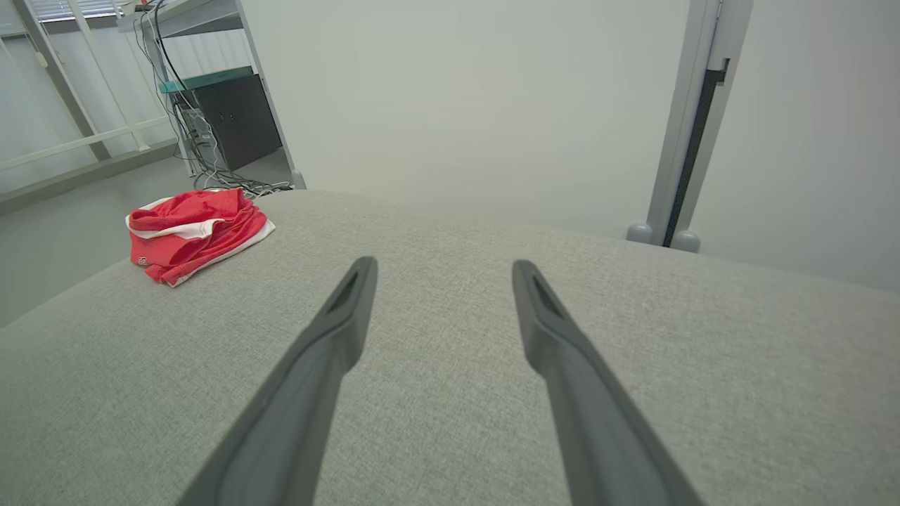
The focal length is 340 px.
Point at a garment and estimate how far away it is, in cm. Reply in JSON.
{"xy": [192, 229], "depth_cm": 38.2}
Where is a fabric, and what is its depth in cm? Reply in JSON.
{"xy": [748, 350], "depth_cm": 21.0}
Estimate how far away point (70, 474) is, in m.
0.196
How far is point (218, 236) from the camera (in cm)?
38.6
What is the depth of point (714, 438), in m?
0.167
